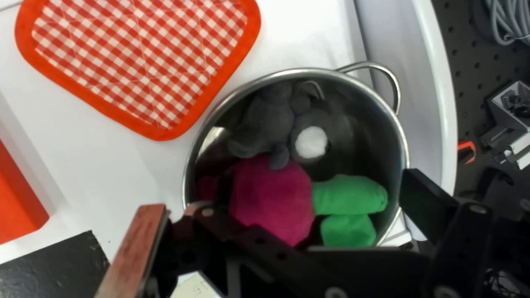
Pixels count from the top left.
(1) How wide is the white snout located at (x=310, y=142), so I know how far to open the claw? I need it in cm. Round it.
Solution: 2 centimetres
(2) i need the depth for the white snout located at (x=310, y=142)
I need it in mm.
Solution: 179 millimetres
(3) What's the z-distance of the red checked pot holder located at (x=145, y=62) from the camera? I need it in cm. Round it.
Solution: 18 centimetres
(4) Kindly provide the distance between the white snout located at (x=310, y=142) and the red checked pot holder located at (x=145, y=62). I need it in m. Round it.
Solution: 0.11 metres
